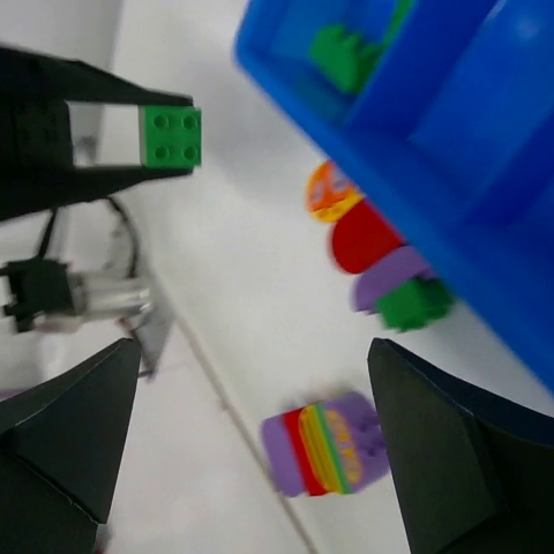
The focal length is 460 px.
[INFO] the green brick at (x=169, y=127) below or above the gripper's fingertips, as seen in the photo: Above.
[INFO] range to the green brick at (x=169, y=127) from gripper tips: 0.15 metres.
